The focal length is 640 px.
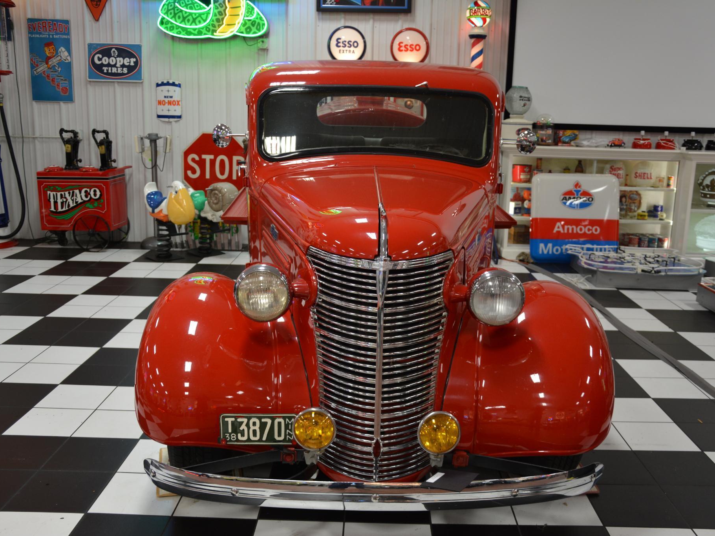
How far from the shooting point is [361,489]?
1.87 meters

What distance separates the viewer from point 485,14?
6122 millimetres

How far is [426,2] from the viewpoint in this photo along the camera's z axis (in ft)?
20.9

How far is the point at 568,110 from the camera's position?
21.3 feet

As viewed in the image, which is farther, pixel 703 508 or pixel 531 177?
pixel 531 177

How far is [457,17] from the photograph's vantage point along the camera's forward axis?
6.40m

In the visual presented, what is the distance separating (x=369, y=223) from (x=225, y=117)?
4968mm

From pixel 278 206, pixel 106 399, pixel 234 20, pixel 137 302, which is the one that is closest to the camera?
pixel 278 206

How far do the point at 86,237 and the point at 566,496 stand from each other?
19.8 feet

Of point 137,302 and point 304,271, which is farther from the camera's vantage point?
point 137,302

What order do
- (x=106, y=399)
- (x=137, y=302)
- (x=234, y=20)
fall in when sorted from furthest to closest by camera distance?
(x=234, y=20), (x=137, y=302), (x=106, y=399)

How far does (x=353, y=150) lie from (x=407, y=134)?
270mm

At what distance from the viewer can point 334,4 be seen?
631 centimetres

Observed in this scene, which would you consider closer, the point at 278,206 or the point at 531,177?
the point at 278,206

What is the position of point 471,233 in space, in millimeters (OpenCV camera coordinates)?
(410, -125, 2306)

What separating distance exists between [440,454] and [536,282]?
901 mm

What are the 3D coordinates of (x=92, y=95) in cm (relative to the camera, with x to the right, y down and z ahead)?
(-270, -176, 656)

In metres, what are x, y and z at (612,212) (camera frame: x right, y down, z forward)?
(2.44, -0.53, 6.14)

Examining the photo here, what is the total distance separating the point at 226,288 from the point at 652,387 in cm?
235

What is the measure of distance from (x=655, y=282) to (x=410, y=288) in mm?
4063

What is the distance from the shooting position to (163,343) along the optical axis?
2148mm

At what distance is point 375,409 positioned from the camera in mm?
2041

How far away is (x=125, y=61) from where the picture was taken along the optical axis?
6.46 meters
